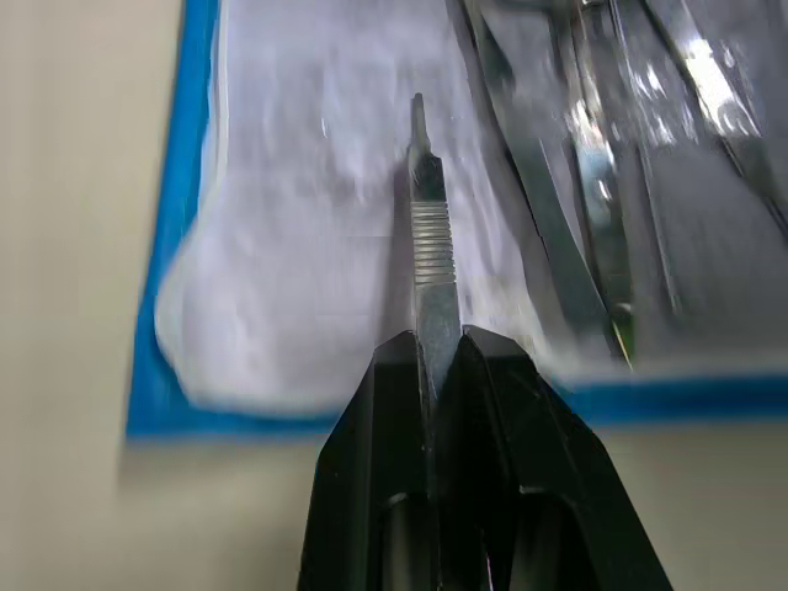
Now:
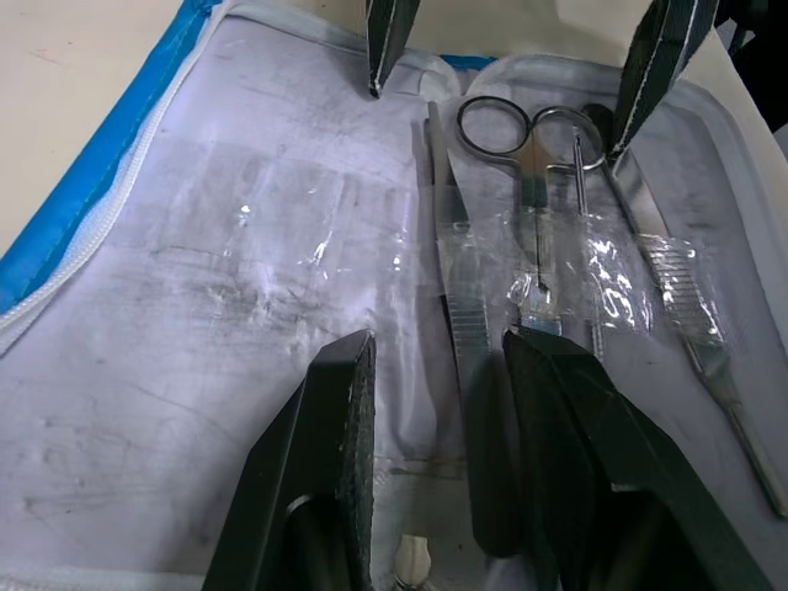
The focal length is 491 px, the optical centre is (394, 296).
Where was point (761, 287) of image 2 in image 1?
out of view
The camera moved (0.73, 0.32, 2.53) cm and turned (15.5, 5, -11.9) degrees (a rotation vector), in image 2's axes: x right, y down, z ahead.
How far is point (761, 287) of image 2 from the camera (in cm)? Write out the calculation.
In image 1: out of view, so can't triangulate
Depth ≈ 12.3 cm
